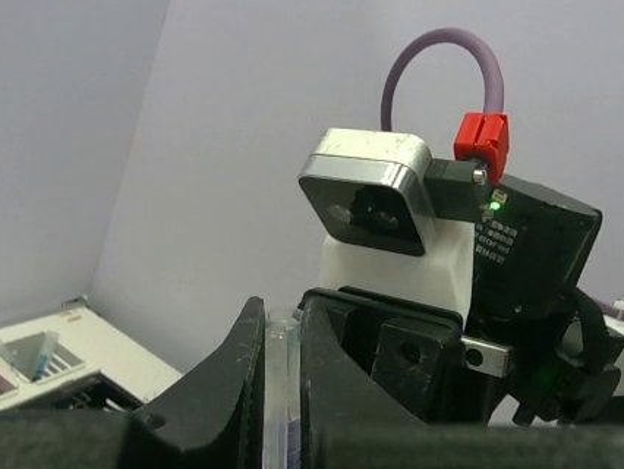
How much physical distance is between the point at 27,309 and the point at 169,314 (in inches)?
9.52

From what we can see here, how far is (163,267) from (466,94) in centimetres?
59.4

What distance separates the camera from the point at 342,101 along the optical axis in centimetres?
84.8

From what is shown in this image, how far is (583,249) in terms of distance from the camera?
0.835ft

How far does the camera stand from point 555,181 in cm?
72.4

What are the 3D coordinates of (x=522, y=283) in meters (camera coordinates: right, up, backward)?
(0.091, -0.021, -0.246)

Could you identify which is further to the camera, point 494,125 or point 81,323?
point 81,323

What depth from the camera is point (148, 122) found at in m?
1.015

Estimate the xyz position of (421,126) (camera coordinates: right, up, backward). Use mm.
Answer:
(152, 150, -800)

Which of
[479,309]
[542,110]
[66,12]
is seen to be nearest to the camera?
[479,309]

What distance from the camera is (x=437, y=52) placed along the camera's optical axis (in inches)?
30.65

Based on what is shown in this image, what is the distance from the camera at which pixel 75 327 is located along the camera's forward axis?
0.972m

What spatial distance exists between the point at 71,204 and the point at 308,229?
1.353ft

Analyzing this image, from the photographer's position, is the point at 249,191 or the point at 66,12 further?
the point at 249,191

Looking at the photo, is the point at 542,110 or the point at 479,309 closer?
the point at 479,309

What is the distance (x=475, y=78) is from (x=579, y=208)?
558 millimetres

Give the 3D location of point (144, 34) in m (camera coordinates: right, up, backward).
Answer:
(-0.275, 0.328, -0.943)

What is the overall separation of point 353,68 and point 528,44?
0.241 metres

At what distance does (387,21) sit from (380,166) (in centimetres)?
69.4

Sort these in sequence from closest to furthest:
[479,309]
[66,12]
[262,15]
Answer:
[479,309]
[66,12]
[262,15]

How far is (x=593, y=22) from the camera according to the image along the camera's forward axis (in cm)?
69.4

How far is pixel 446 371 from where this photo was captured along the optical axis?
18.1cm

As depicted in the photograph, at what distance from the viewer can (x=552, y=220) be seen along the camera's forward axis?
0.239 m
